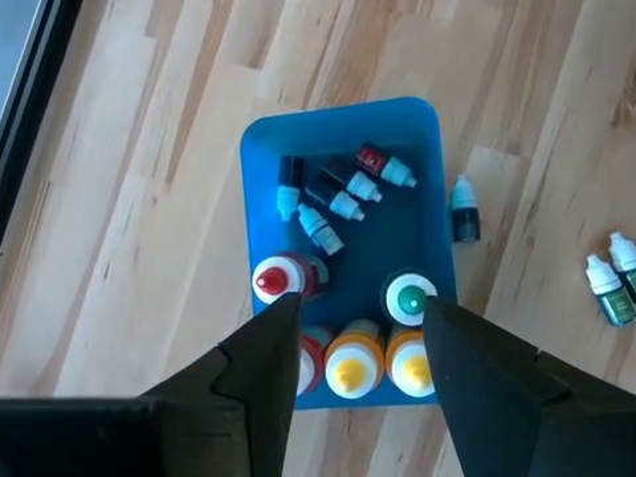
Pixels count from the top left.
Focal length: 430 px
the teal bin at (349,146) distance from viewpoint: 320 millimetres
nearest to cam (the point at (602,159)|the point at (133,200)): The point at (602,159)
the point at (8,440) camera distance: 35 millimetres
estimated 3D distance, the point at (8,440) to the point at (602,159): 357 millimetres
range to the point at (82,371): 362 millimetres
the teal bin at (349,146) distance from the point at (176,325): 198 millimetres
